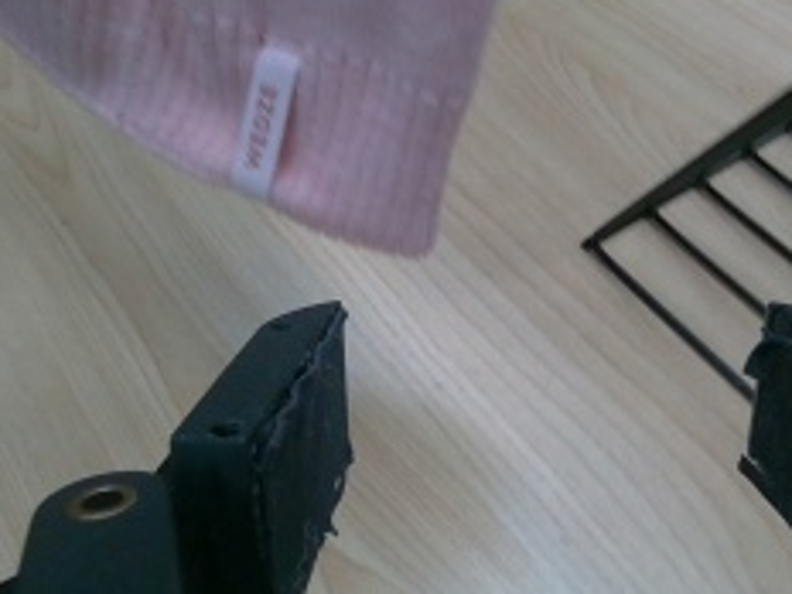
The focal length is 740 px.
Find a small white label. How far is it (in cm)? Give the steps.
Pixel: (274, 69)
Opposite edges: (248, 194), (280, 50)
Apparent size = sqrt((280 - 248)^2 + (194 - 50)^2) = 148 px
Real size ≈ 3.3 cm
Depth = focal length * real size / apparent size = 740 * 3.3 / 148 = 16.5 cm
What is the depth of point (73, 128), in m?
0.347
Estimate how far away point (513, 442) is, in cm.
25.6
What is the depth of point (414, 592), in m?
0.227
